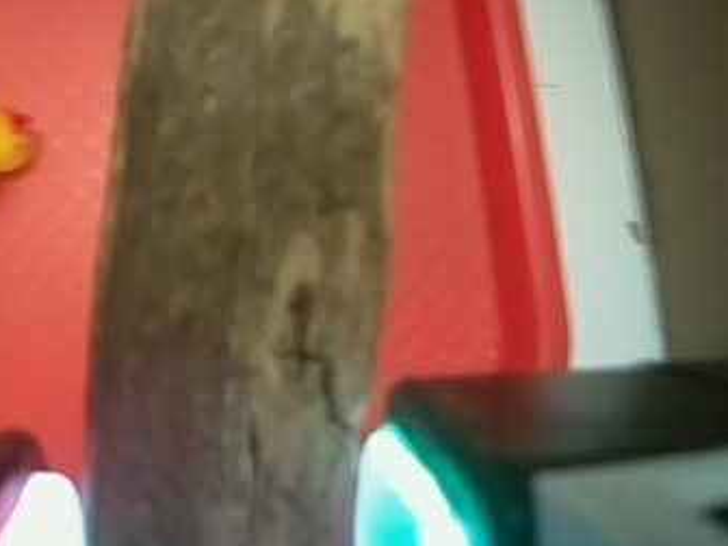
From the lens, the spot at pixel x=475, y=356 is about 9.4 in away.
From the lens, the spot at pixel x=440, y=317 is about 9.3 in away.
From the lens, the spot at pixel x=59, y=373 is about 8.2 in away.
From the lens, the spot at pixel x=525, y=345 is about 9.2 in away.
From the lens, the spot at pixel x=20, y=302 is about 8.2 in away.
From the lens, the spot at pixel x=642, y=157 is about 10.1 in away.
